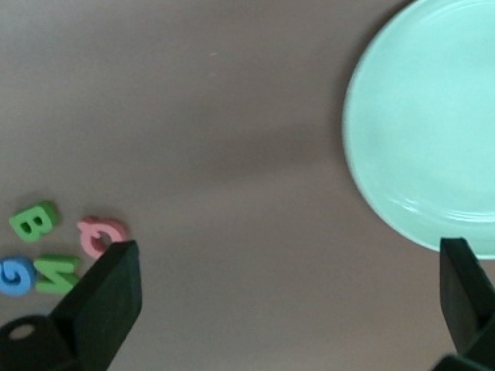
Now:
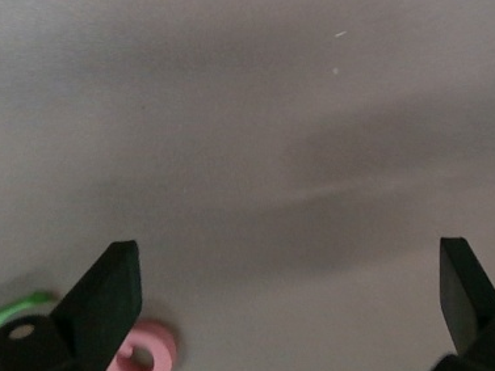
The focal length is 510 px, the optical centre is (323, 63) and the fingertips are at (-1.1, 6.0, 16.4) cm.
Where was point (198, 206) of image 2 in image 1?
[138, 147]
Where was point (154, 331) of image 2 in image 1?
[112, 224]
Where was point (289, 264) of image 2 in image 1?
[191, 184]
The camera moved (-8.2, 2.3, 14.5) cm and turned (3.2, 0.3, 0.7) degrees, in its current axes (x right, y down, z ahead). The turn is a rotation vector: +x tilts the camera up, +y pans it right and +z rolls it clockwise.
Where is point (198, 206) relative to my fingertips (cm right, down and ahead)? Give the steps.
Same point in image 1: (138, 147)
Lens distortion: small
With the camera's turn undone = (138, 147) rotated by (-3.2, -0.3, -0.7) degrees = (134, 179)
Parallax in x = 134 - 198 = -64 px
Pixels from centre = 134 - 323 = -189 px
Depth = (focal length * move right - pixels from centre * move ahead) / parallax = (510 * (-8.2) - (-189) * 14.5) / (-64) = (-4182 - (-2740.5)) / (-64) = -1441.5 / (-64) = 22.5 cm
Right of the camera = (x - centre x) * depth / focal length = (198 - 323) * 22.5 / 510 = -5.5 cm
Down from the camera = (y - centre y) * depth / focal length = (206 - 63) * 22.5 / 510 = 6.3 cm
Offset = (right, down, depth) - fingertips = (-5.5, 6.3, 22.5) - (-1.1, 6.0, 16.4) = (-4.4, 0.3, 6.1) cm
Between the fingers? no
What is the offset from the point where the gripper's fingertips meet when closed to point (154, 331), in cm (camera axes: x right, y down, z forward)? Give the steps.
Same point in image 1: (112, 224)
Lens distortion: small
With the camera's turn undone = (112, 224) rotated by (-3.2, -0.3, -0.7) degrees = (107, 259)
Parallax in y = 259 - 331 = -72 px
Pixels from centre = 259 - 63 = 196 px
Depth = (focal length * move down - pixels from centre * move ahead) / parallax = (510 * 2.3 - 196 * 14.5) / (-72) = (1173 - 2842) / (-72) = -1669 / (-72) = 23.2 cm
Right of the camera ~ -7.8 cm
Down from the camera ~ 12.3 cm
Offset = (right, down, depth) - fingertips = (-7.8, 12.3, 23.2) - (-1.1, 6.0, 16.4) = (-6.7, 6.3, 6.8) cm
Between the fingers? no
